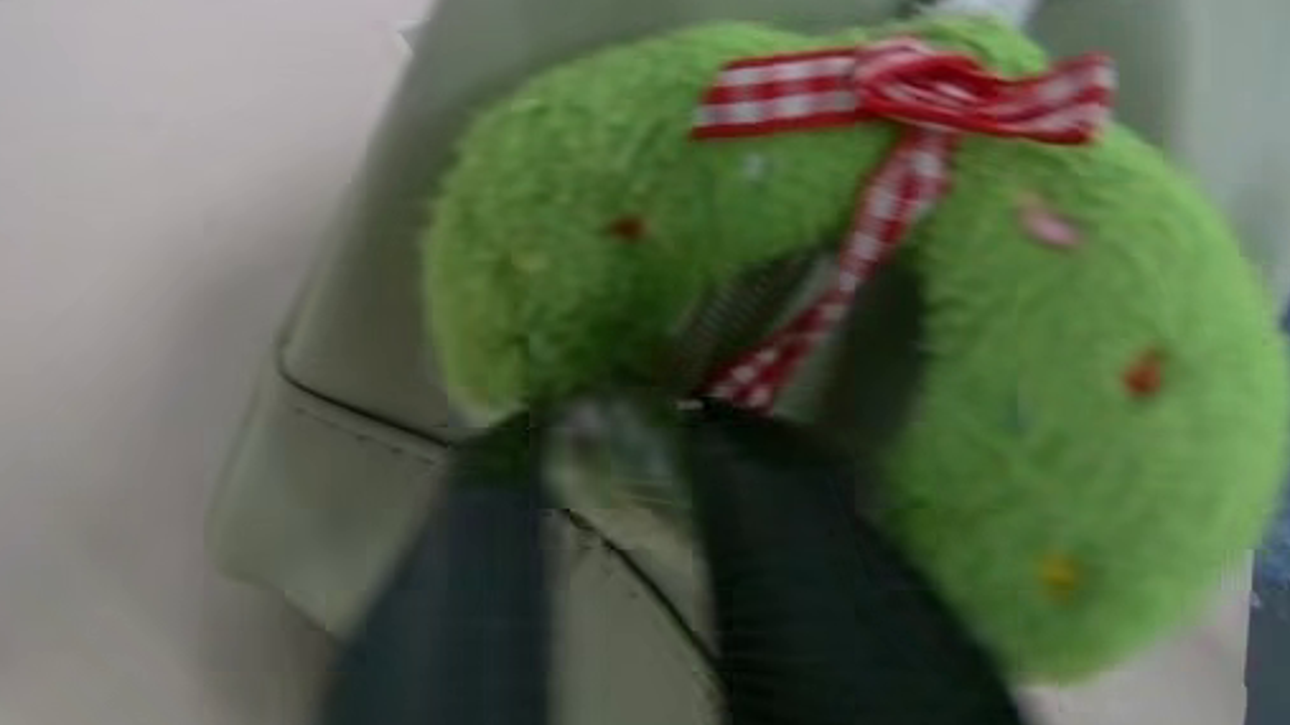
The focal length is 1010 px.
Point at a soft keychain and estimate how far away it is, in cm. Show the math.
Position in the image: (1085, 461)
Edge pixels: (778, 30), (1141, 645)
Size in the image = √((1141 − 778)² + (645 − 30)²) = 714 px
Physical size ≈ 6.1 cm
Depth = focal length × physical size / size in the image = 1010 × 6.1 / 714 = 8.6 cm
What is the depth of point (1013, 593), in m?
0.083
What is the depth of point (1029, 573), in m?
0.083
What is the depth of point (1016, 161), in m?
0.084
